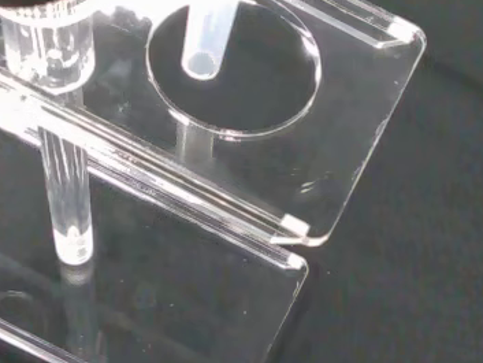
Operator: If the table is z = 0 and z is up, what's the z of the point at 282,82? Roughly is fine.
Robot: 0.19 metres
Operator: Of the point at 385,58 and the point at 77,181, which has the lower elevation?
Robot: The point at 77,181
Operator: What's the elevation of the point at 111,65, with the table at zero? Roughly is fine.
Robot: 0.19 metres
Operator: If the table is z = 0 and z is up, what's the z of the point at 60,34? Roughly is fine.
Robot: 0.19 metres
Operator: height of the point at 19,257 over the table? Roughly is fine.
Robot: 0.00 metres
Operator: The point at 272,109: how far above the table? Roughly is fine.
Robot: 0.19 metres
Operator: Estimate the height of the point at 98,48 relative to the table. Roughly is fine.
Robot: 0.19 metres
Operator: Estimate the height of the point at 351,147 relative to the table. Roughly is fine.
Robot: 0.19 metres
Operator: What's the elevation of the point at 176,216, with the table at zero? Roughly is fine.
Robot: 0.00 metres
